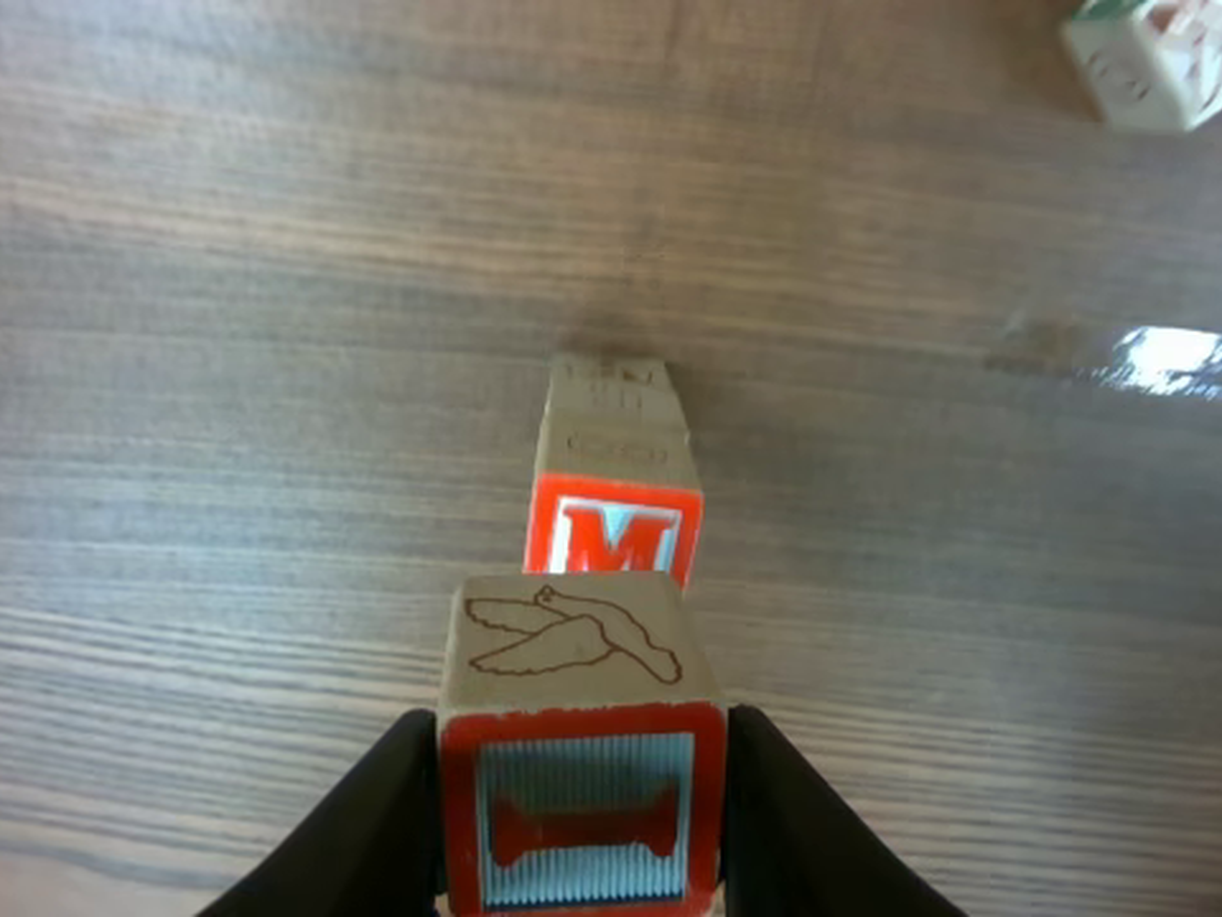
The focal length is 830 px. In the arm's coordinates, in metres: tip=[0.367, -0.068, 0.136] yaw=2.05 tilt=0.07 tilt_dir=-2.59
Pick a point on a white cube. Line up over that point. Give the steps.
White cube: at (1174, 54)
Spot straight below the gripper: (576, 753)
Offset right in the image: about 0.122 m
Offset up in the image: about 0.083 m
Image right, in the arm's axes = (cos(yaw), sin(yaw)) = (cos(2.05), sin(2.05)) = (-0.461, 0.887)
Image up, in the arm's axes = (-sin(yaw), cos(yaw)) = (-0.887, -0.461)
Move = offset right * image right + offset up * image up = 0.122 * (-0.461, 0.887) + 0.083 * (-0.887, -0.461) = (-0.130, 0.070) m
New position = tip + move = (0.367, -0.068) + (-0.130, 0.070) = (0.237, 0.002) m
Length of the move = sqrt((-0.130)^2 + 0.070^2) = 0.148 m
Lined up to begin with (within 0.02 m)? 0.148 >= 0.02, so no
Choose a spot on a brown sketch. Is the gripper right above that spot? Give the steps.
Brown sketch: at (574, 627)
Spot straight below the gripper: (576, 753)
Offset right in the image: about 0.000 m
Offset up in the image: about 0.013 m
Image right, in the arm's axes = (cos(yaw), sin(yaw)) = (cos(2.05), sin(2.05)) = (-0.461, 0.887)
Image up, in the arm's axes = (-sin(yaw), cos(yaw)) = (-0.887, -0.461)
Move = offset right * image right + offset up * image up = 0.000 * (-0.461, 0.887) + 0.013 * (-0.887, -0.461) = (-0.012, -0.006) m
New position = tip + move = (0.367, -0.068) + (-0.012, -0.006) = (0.355, -0.074) m
Length of the move = sqrt((-0.012)^2 + (-0.006)^2) = 0.013 m
Lined up (within 0.02 m)? 0.013 < 0.02, so yes
